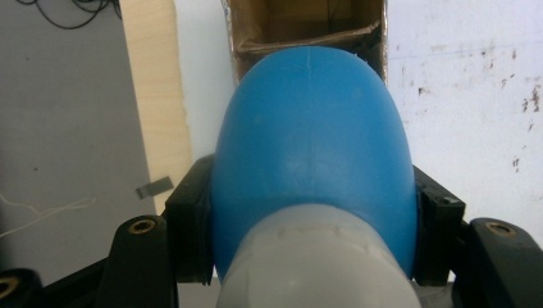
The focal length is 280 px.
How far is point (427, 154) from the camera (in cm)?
34.7
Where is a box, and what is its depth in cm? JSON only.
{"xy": [272, 25], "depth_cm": 33.3}
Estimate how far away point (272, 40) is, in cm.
33.8
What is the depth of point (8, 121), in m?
1.218
